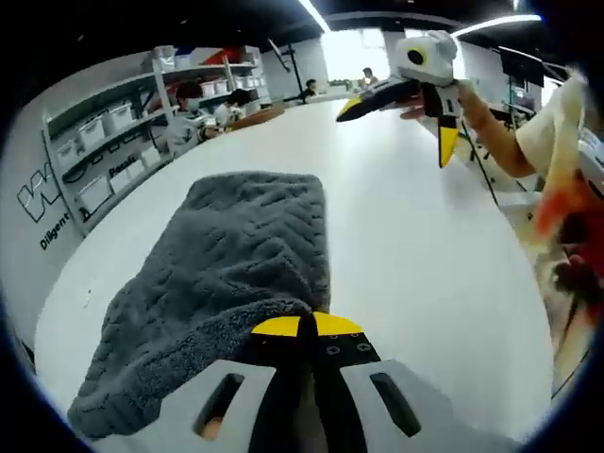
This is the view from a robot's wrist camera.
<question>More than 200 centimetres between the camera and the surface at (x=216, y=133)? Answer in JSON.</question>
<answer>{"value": false}</answer>
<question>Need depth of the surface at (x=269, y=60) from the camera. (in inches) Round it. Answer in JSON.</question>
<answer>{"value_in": 152}</answer>
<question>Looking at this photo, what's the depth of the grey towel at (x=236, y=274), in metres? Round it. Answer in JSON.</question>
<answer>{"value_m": 0.13}</answer>
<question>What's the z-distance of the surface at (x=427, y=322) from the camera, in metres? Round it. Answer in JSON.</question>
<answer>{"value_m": 0.10}</answer>
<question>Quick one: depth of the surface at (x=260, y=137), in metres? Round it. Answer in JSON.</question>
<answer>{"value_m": 0.66}</answer>
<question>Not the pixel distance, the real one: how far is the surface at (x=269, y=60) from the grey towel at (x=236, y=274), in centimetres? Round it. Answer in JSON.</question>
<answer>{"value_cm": 582}</answer>
